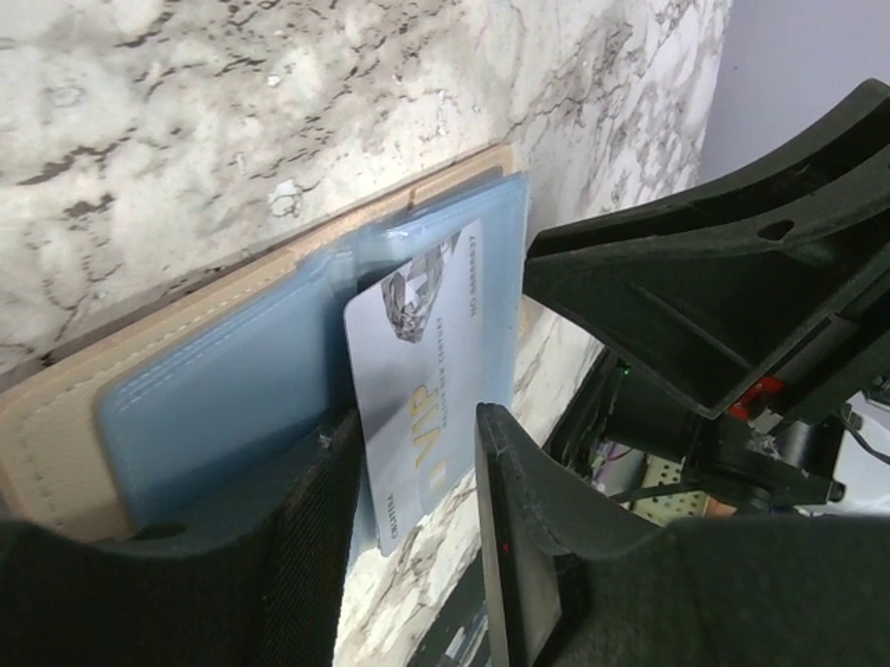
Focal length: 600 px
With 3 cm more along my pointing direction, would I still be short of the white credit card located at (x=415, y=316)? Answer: No
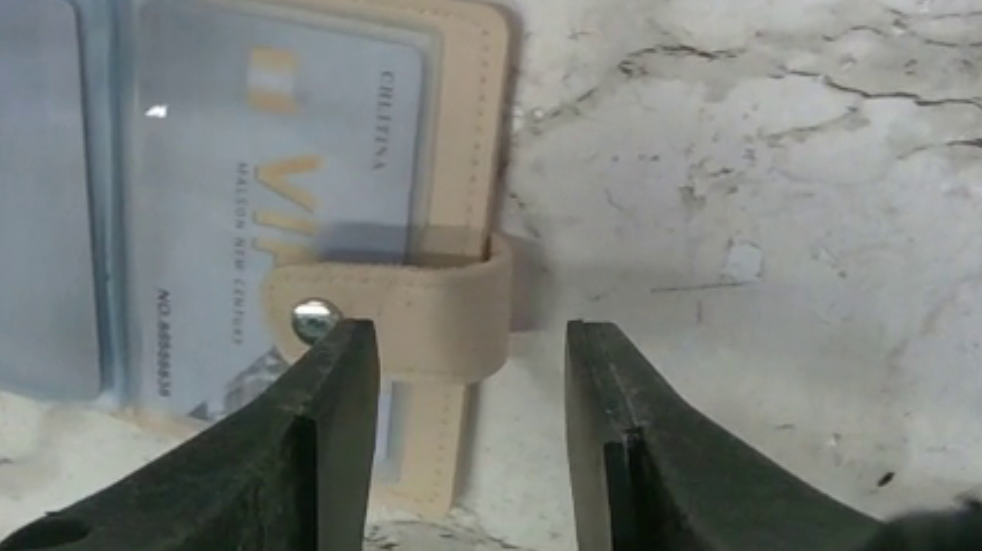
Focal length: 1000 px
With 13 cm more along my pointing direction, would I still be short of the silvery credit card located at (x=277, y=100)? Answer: No
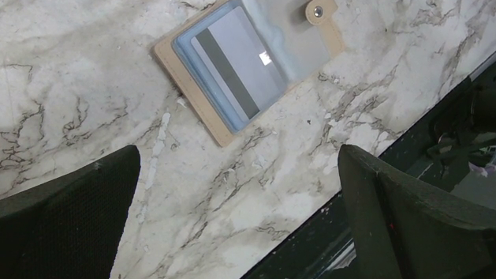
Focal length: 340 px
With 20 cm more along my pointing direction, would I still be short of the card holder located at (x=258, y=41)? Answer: No
